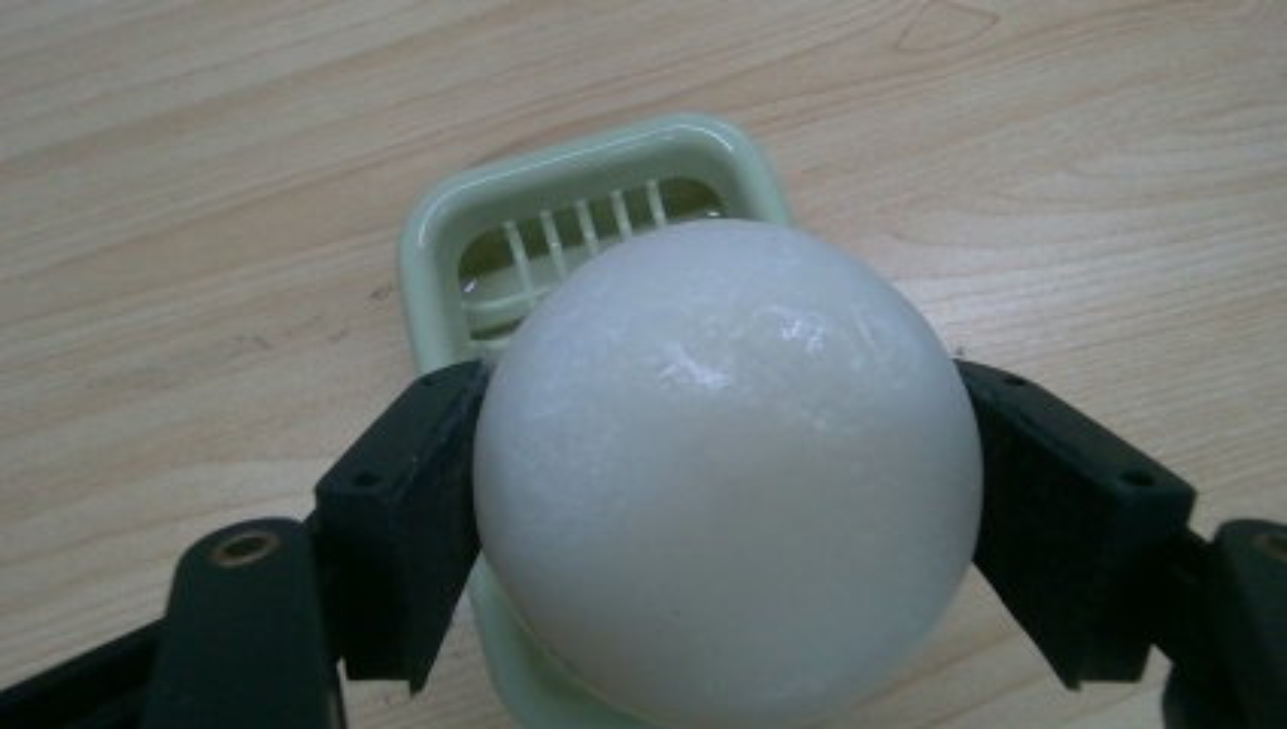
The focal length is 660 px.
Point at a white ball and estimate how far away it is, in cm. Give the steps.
Position in the image: (730, 469)
Endpoints: (535, 310), (917, 639)
Size in pixels = √((917 - 535)² + (639 - 310)²) = 504 px
Real size ≈ 6.0 cm
Distance = focal length × real size / size in pixels = 660 × 6.0 / 504 = 7.9 cm
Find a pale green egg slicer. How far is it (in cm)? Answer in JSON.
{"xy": [532, 211], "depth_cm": 15.3}
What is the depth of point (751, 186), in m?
0.14
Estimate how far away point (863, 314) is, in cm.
7.7
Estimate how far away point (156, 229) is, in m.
0.18
